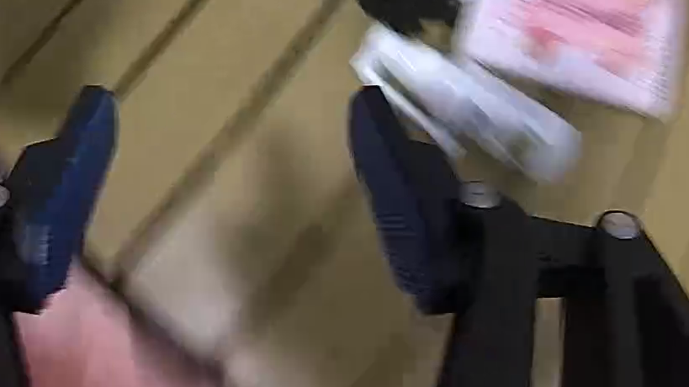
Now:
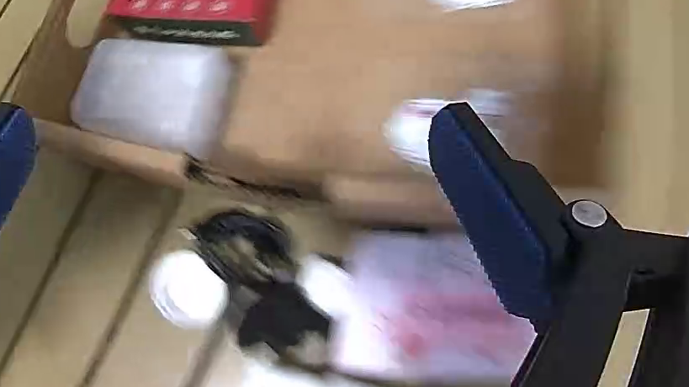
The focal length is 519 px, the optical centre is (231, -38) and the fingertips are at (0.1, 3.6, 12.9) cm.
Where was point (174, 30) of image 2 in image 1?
out of view
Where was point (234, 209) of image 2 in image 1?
out of view
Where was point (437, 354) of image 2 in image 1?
[567, 56]
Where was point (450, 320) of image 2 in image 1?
[582, 21]
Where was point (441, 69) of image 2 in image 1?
out of view
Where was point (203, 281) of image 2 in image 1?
out of view
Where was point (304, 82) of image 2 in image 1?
out of view
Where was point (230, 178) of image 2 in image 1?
out of view
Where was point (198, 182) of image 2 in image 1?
out of view
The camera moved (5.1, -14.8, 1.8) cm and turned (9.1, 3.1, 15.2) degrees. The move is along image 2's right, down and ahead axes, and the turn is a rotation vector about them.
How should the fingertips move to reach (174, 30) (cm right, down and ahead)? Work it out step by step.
Match in image 1: out of view, so can't triangulate
Depth ≈ 33.2 cm
Right of the camera = (x - centre x) · depth / focal length = (174 - 231) · 33.2 / 519 = -3.6 cm
Down from the camera = (y - centre y) · depth / focal length = (30 - (-38)) · 33.2 / 519 = 4.3 cm
From the fingertips = (right, down, depth) - fingertips = (-3.6, 4.3, 33.2) - (0.1, 3.6, 12.9) = (-3.7, 0.7, 20.3) cm
Would closing now pinch that exact spot? no
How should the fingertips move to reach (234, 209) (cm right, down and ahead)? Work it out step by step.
Match in image 1: out of view, so can't triangulate
Depth ≈ 25.7 cm
Right of the camera ≈ 0.1 cm
Down from the camera ≈ 13.3 cm
From the fingertips = (right, down, depth) - fingertips = (0.1, 13.3, 25.7) - (0.1, 3.6, 12.9) = (0.0, 9.7, 12.8) cm
Would closing now pinch that exact spot? no
